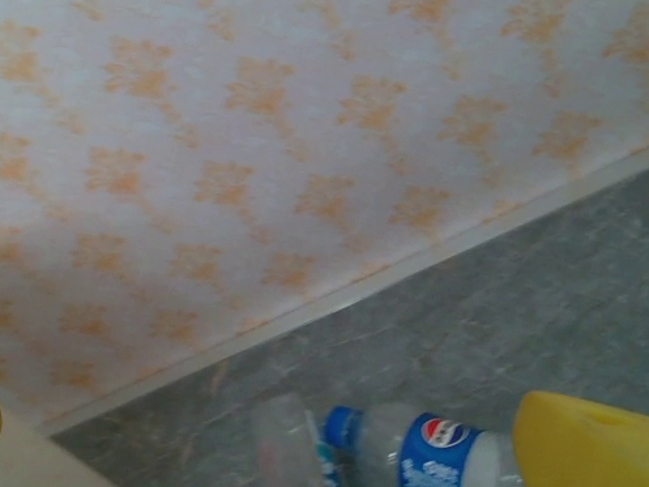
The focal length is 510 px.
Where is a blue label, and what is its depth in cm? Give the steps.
Location: (439, 443)
Opposite edges: (400, 461), (463, 472)
Apparent size = √((463 - 400)² + (472 - 461)²) = 64 px
Physical size ≈ 3.9 cm
Depth = focal length × physical size / apparent size = 510 × 3.9 / 64 = 31.1 cm
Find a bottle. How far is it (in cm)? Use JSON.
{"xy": [448, 466], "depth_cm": 30.2}
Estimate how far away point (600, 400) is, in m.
0.337
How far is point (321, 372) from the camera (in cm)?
46.4
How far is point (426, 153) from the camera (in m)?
0.455
